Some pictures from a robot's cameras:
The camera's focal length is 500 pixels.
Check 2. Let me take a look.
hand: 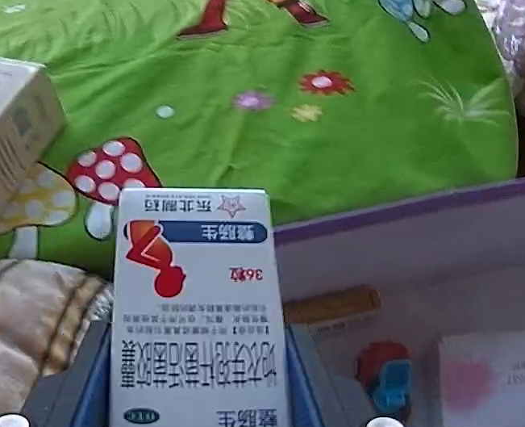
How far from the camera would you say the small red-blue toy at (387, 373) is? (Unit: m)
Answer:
0.270
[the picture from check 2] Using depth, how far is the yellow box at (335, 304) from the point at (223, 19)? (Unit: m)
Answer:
0.231
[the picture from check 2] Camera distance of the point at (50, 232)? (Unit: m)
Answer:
0.258
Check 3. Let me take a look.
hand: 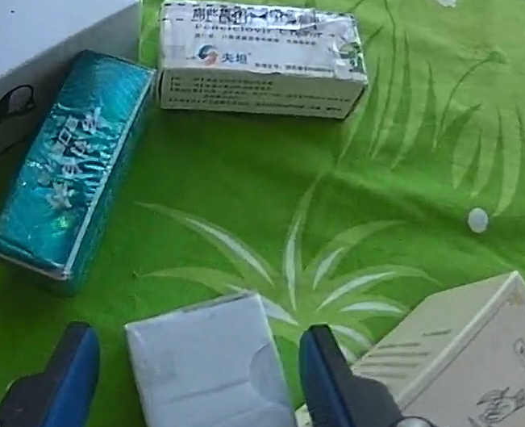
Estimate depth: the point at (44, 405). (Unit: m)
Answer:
0.080
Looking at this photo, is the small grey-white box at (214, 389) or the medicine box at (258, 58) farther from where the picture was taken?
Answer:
medicine box
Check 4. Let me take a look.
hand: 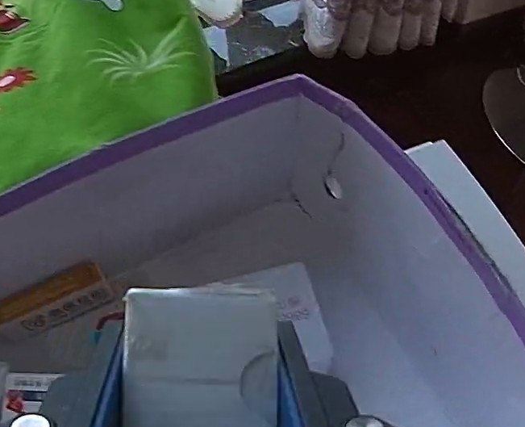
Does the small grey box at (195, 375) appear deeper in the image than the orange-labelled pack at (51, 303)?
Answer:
No.
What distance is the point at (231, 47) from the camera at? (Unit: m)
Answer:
1.094
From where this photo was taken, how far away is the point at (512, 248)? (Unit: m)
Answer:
0.345
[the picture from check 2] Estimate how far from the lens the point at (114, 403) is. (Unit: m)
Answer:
0.100
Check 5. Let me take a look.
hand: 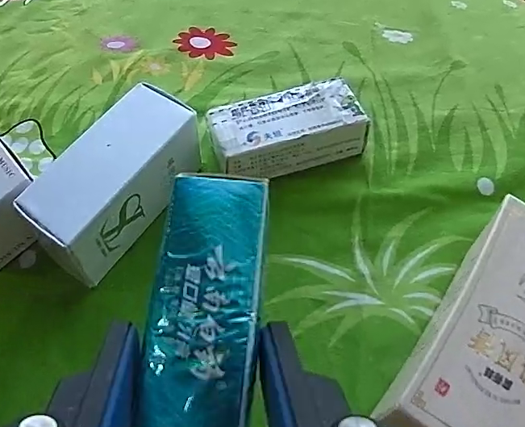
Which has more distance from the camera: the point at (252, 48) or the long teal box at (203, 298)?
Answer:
point at (252, 48)
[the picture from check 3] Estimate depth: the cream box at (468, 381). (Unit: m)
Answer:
0.114
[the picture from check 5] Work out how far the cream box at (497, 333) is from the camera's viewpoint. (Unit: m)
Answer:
0.149
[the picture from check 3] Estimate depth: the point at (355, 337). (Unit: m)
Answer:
0.163
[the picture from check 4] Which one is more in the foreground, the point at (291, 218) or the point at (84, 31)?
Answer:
point at (84, 31)
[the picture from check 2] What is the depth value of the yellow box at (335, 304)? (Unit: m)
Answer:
0.311
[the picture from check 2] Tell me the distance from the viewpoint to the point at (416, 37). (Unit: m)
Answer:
0.337
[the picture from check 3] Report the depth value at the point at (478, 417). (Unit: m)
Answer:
0.111
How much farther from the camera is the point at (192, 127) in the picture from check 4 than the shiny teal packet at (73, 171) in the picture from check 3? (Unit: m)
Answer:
0.138
